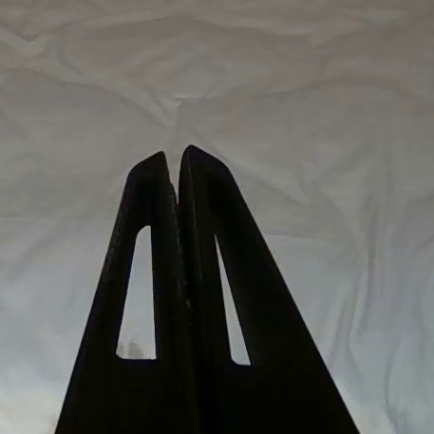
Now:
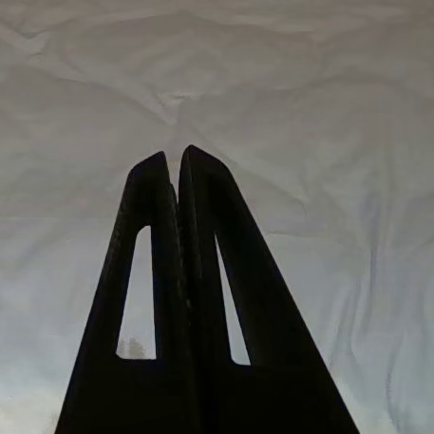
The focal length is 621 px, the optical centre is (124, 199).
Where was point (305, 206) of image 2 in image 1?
[303, 207]
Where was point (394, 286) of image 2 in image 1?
[392, 287]
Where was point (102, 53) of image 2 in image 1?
[101, 56]
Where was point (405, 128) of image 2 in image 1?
[404, 130]
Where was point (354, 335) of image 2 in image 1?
[353, 336]
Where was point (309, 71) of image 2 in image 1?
[307, 74]
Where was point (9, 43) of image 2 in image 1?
[8, 45]
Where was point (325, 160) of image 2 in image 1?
[323, 162]
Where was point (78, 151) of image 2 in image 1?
[77, 153]
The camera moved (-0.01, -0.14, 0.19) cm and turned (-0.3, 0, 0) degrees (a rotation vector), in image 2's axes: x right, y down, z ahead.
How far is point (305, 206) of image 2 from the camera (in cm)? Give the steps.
Same point in image 1: (303, 207)
Lens distortion: small
Without the rotation = (303, 207) rotated by (0.3, 0, 0) degrees = (303, 204)
Parallax in x = 303 - 305 = -2 px, too small to triangulate
Estimated depth: about 46.9 cm
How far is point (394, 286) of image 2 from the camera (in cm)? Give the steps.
Same point in image 1: (392, 287)
Lens distortion: small
Without the rotation = (392, 287) rotated by (0.3, 0, 0) degrees = (392, 284)
Parallax in x = 392 - 394 = -2 px, too small to triangulate
Estimated depth: about 42.0 cm
